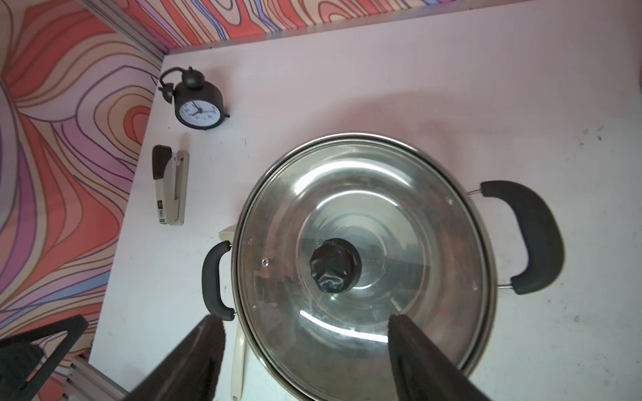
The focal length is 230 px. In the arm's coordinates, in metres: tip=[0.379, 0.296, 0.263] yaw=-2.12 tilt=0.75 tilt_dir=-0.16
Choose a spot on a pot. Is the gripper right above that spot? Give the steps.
Pot: at (353, 226)
Going straight down, the gripper lands at: (372, 276)
Gap right in the image ~ -0.026 m
Gap up in the image ~ 0.069 m
Image right, in the arm's axes = (cos(yaw), sin(yaw)) = (cos(-2.12), sin(-2.12)) = (-0.522, -0.853)
Image up, in the arm's axes = (-sin(yaw), cos(yaw)) = (0.853, -0.522)
Move = gap right * image right + gap up * image up = -0.026 * (-0.522, -0.853) + 0.069 * (0.853, -0.522) = (0.072, -0.014) m
Target = tip + move = (0.379, 0.296) + (0.072, -0.014) = (0.451, 0.282) m
Length of the move = sqrt(0.072**2 + (-0.014)**2) = 0.073 m
Lined up (within 0.02 m)? 0.073 >= 0.02, so no
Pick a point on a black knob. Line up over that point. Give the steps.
Black knob: at (335, 261)
Going straight down, the gripper lands at: (372, 276)
Gap right in the image ~ -0.013 m
Gap up in the image ~ 0.024 m
Image right, in the arm's axes = (cos(yaw), sin(yaw)) = (cos(-2.12), sin(-2.12)) = (-0.522, -0.853)
Image up, in the arm's axes = (-sin(yaw), cos(yaw)) = (0.853, -0.522)
Move = gap right * image right + gap up * image up = -0.013 * (-0.522, -0.853) + 0.024 * (0.853, -0.522) = (0.027, -0.001) m
Target = tip + move = (0.379, 0.296) + (0.027, -0.001) = (0.406, 0.295) m
Length of the move = sqrt(0.027**2 + (-0.001)**2) = 0.027 m
Lined up to begin with (within 0.02 m)? 0.027 >= 0.02, so no
